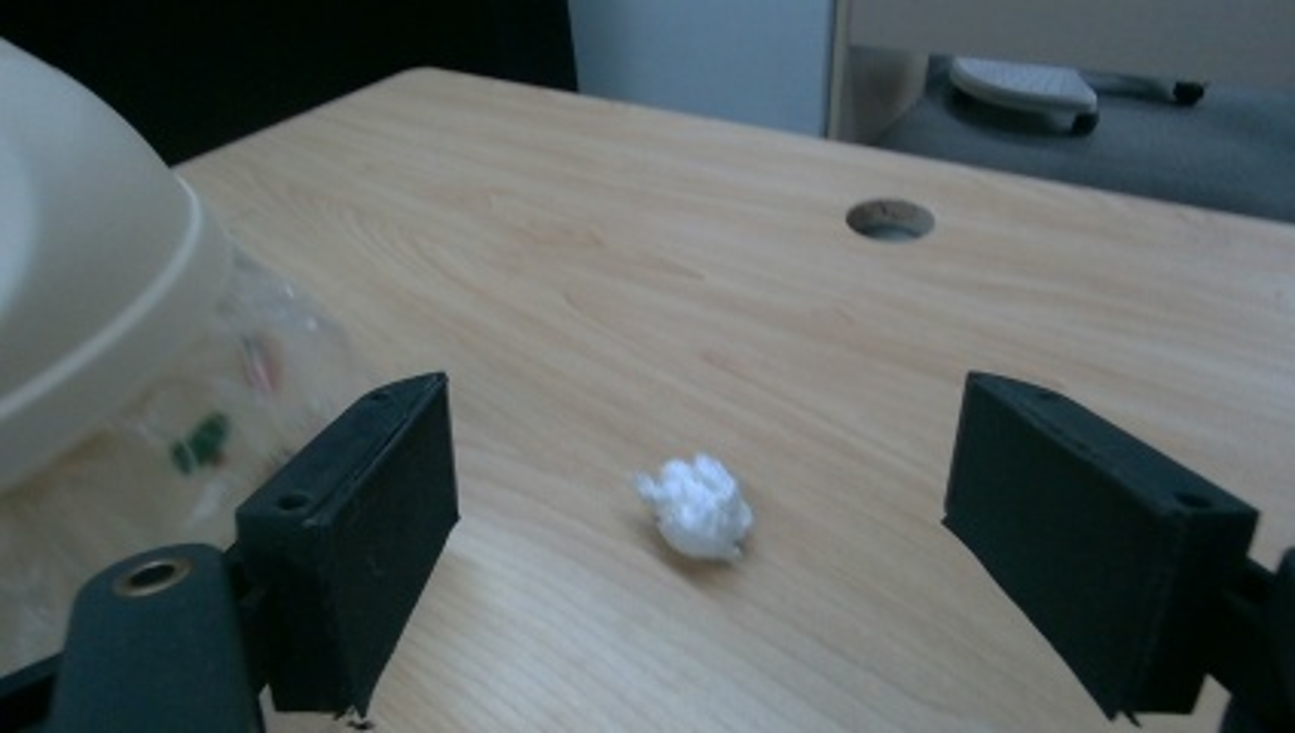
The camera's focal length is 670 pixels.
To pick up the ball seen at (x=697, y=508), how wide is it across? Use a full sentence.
The ball seen at (x=697, y=508) measures 2.9 cm across.
